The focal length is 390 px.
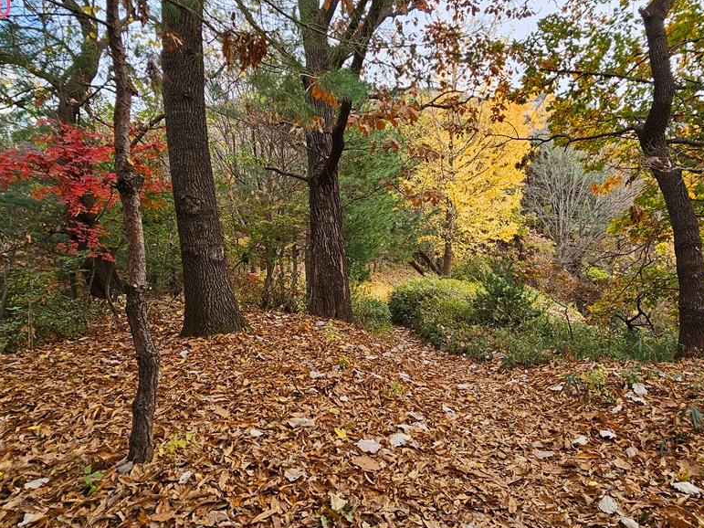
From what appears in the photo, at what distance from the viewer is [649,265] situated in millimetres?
5696

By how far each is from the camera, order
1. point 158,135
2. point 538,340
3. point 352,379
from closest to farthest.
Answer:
1. point 352,379
2. point 538,340
3. point 158,135

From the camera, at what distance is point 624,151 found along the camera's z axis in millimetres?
5427

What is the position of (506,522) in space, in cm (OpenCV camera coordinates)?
(89, 147, 209)

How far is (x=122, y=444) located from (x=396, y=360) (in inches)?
113

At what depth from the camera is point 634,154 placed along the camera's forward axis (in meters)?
4.96

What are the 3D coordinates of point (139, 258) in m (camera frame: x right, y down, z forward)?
(-1.09, -0.02, 2.22)

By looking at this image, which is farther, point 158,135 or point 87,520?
point 158,135

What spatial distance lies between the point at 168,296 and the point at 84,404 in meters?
4.11

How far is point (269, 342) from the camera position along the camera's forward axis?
167 inches

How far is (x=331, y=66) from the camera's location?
3.55 metres

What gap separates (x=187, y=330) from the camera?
4.34 meters

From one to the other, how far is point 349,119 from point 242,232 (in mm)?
3627

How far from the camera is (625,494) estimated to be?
215 centimetres

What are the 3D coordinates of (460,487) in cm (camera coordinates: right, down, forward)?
(70, 141, 236)

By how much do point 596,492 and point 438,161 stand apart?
1168cm

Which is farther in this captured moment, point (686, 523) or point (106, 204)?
point (106, 204)

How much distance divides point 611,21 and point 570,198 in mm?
11116

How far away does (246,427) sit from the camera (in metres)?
2.70

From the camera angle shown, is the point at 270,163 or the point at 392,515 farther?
the point at 270,163

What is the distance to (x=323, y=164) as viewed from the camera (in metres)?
5.62

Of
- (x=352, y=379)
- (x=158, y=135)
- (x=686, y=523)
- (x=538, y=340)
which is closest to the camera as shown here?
(x=686, y=523)

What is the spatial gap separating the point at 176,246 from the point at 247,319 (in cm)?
238
